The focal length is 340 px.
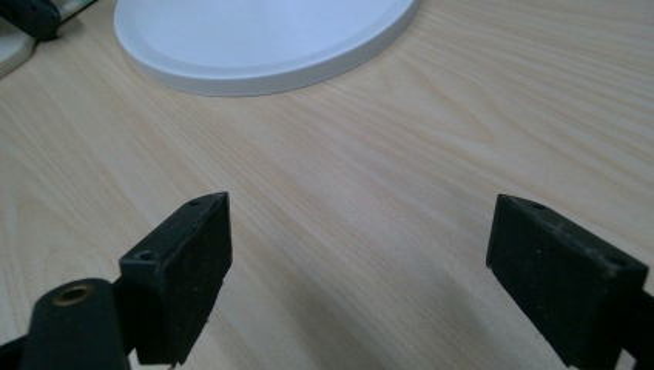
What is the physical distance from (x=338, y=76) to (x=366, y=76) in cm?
1.5

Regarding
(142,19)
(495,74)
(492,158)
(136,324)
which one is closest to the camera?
(136,324)

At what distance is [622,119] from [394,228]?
11.8 cm

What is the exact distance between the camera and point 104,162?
0.168 m

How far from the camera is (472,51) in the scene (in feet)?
0.607

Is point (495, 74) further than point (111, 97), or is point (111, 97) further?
point (111, 97)

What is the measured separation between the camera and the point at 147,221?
14.6cm

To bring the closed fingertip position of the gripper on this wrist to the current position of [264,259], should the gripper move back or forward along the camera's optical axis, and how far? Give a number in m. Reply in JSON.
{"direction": "forward", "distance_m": 0.019}

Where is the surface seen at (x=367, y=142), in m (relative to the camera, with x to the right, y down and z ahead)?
(0.019, -0.020, 0.158)

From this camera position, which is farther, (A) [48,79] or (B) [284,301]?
(A) [48,79]

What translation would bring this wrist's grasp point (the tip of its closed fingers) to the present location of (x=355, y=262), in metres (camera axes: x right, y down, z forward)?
(0.002, 0.023, 0.015)

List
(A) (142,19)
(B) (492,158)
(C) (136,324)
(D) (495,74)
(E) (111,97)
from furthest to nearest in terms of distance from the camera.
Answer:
(A) (142,19) > (E) (111,97) > (D) (495,74) > (B) (492,158) > (C) (136,324)

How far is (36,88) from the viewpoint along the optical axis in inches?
8.09

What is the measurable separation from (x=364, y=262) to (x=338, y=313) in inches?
0.83

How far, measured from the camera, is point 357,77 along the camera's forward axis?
0.182m

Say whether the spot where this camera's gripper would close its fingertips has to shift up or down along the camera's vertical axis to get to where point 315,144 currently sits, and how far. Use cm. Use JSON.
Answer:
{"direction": "up", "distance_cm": 2.6}

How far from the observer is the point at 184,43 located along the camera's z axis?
0.199 m

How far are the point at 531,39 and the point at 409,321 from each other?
0.557ft

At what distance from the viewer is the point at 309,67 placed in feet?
0.576

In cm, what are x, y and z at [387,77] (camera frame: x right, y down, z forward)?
(3.3, -5.8, 18.0)

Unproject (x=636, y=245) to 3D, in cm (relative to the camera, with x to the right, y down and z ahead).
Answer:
(11.2, 2.2, 12.0)

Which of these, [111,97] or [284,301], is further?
[111,97]

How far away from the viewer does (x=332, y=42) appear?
18.5 centimetres

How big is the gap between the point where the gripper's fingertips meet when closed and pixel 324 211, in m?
0.030

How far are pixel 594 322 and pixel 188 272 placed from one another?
0.255ft

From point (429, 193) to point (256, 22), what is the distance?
0.485 ft

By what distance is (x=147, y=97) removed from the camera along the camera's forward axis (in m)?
0.191
